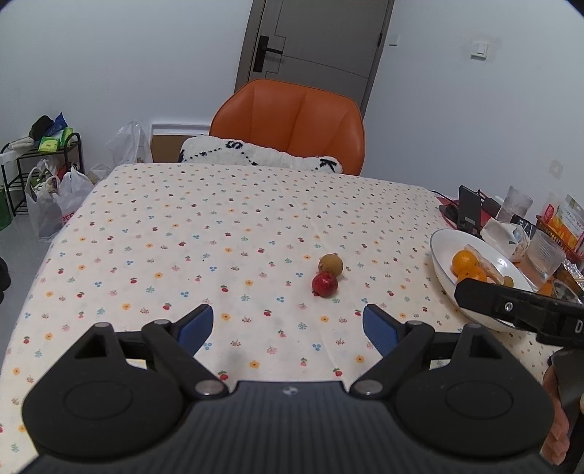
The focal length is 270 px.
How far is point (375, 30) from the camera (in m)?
1.318
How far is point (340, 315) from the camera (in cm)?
24.7
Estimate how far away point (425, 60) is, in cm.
107.8
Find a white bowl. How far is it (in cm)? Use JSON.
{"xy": [447, 242], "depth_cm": 35.8}
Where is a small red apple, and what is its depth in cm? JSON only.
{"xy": [325, 283], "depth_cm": 25.5}
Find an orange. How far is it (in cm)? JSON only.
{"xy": [463, 259], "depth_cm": 31.3}
